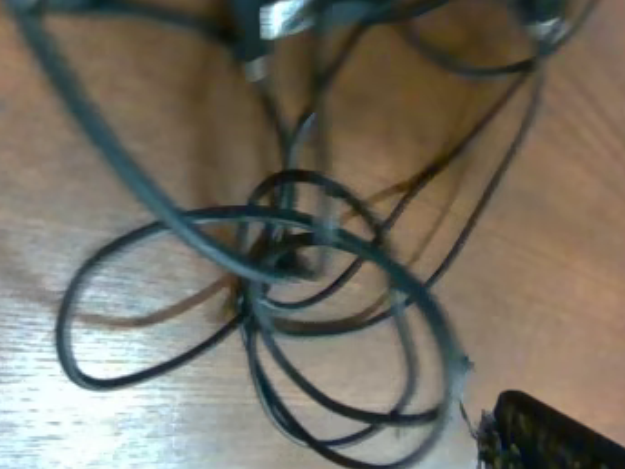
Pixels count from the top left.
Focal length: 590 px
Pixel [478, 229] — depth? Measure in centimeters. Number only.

31.4

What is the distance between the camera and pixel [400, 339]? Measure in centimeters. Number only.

30.2

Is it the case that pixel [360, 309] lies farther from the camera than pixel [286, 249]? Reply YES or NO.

YES

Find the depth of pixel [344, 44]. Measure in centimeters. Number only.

20.5

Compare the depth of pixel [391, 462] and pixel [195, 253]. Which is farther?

pixel [391, 462]

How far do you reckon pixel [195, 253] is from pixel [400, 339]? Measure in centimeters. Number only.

14.3

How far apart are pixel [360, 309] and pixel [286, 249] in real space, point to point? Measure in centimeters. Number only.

6.6

